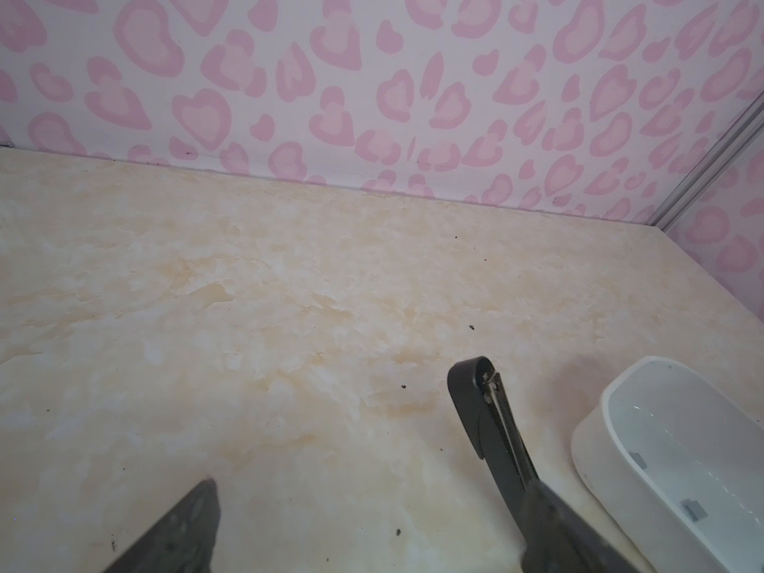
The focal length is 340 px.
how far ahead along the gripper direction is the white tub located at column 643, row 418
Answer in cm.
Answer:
20.9
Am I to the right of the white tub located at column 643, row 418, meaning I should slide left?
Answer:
no
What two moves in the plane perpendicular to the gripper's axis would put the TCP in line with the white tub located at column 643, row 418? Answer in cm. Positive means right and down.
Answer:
29.7, 17.7
